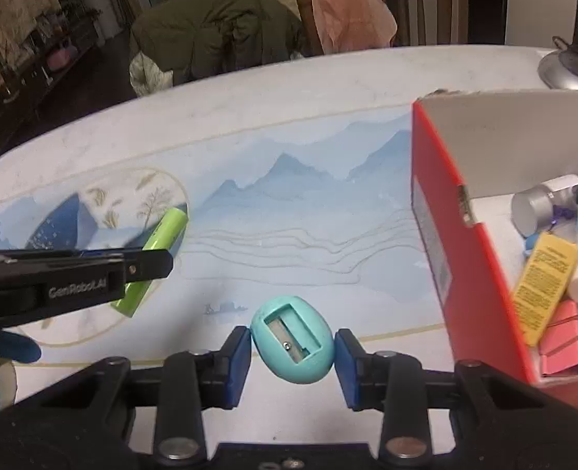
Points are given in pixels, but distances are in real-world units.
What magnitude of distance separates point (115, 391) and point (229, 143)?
15.95 inches

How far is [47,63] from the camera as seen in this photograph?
2.895 m

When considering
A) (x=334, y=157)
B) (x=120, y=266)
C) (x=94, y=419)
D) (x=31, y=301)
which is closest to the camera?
(x=94, y=419)

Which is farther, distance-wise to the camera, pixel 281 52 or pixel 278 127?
pixel 281 52

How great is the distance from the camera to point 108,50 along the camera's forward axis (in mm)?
3544

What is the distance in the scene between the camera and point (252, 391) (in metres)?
0.252

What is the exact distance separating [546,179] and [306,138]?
0.853 ft

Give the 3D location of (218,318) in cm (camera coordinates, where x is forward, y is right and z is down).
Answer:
(29.7, -5.6, 6.5)

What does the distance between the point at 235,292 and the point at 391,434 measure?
25.8 centimetres

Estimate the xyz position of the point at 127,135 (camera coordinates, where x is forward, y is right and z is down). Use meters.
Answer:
(0.527, -0.239, -0.149)

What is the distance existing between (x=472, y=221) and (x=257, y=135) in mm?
314

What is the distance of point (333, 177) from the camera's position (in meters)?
0.377

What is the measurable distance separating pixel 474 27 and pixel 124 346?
286.9cm

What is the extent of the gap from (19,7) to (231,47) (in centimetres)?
310.8

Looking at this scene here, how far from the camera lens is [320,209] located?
1.153 ft

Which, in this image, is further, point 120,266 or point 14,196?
point 14,196

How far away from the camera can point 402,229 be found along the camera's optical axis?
1.045 feet

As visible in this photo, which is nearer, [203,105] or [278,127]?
[278,127]

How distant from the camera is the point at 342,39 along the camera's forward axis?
1.004 meters

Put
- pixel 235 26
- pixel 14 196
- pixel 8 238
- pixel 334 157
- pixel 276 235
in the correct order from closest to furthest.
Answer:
1. pixel 276 235
2. pixel 334 157
3. pixel 8 238
4. pixel 14 196
5. pixel 235 26

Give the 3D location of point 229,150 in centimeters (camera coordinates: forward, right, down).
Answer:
(44.2, -7.0, -9.9)

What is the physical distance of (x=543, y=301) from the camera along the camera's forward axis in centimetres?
20.5

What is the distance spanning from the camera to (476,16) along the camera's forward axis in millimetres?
2378
